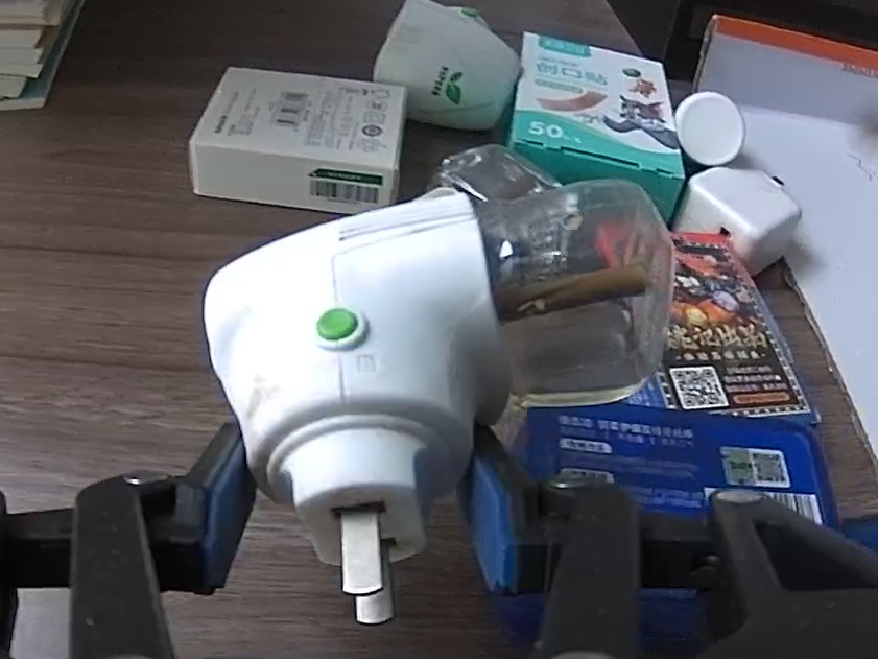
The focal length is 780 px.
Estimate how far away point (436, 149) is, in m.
0.326
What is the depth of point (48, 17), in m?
0.303
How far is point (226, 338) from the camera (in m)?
0.142
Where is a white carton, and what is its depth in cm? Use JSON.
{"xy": [287, 139], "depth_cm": 27.8}
